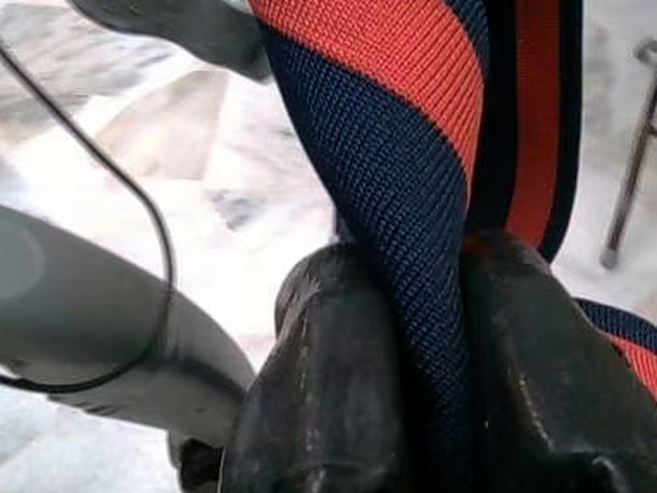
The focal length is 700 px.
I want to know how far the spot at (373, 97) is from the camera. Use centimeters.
6.9 centimeters
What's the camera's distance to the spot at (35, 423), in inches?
41.0 inches
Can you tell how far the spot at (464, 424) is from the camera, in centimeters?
6.4 centimeters
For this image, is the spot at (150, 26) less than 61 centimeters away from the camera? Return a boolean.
true
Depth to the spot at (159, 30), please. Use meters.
0.342 meters
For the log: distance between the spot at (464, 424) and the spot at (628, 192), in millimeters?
1152 millimeters
